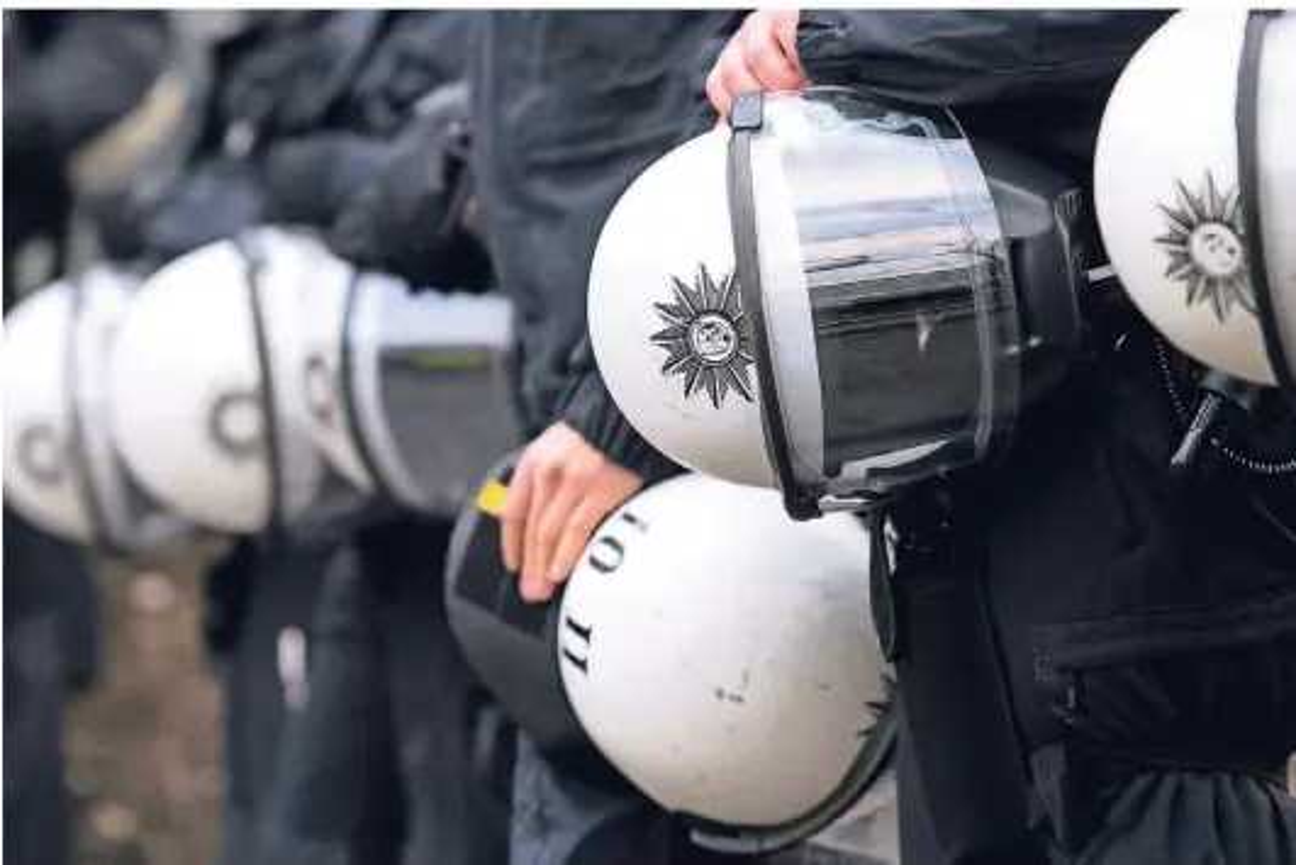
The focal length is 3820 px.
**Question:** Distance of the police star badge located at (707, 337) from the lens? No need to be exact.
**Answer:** approx. 2.6 meters

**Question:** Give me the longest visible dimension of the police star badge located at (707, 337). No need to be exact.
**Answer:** approx. 0.1 meters

